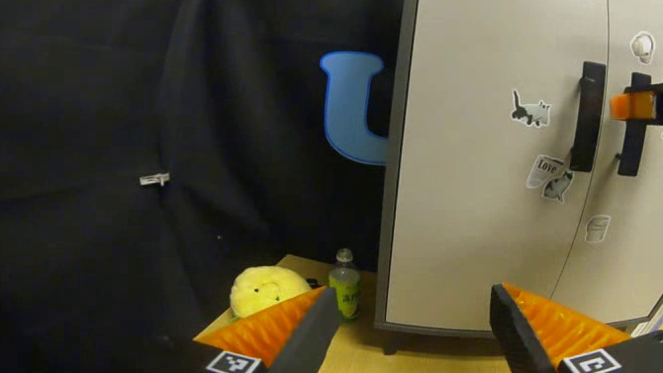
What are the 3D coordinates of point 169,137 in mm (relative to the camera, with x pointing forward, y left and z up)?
(867, 501, 145)

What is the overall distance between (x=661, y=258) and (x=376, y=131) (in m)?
0.682

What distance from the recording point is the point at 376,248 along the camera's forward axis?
0.877 m

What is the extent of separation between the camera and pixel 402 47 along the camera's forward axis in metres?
0.342

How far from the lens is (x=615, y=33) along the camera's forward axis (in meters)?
0.228

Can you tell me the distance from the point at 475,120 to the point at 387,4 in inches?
20.53

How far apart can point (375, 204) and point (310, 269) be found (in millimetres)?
305

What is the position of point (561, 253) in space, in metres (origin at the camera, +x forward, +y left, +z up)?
(0.347, -0.307, -0.121)

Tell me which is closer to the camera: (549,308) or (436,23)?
(549,308)

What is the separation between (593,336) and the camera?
73 millimetres

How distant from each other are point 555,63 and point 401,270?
380 millimetres

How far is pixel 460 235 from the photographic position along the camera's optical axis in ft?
1.281

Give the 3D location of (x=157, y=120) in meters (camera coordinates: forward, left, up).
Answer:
(0.828, 0.530, 0.193)

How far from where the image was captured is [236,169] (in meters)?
0.914

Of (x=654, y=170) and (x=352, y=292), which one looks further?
(x=352, y=292)

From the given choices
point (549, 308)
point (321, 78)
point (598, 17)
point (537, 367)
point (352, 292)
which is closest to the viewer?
point (537, 367)

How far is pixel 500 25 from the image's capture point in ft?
0.948

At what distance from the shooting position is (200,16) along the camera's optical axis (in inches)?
29.81

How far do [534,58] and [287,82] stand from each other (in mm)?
630

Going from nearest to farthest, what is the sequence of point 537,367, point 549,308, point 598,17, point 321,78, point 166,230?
point 537,367 → point 549,308 → point 598,17 → point 321,78 → point 166,230

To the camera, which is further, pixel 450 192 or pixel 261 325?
pixel 450 192

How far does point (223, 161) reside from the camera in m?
0.911

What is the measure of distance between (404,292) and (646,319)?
1.529 feet
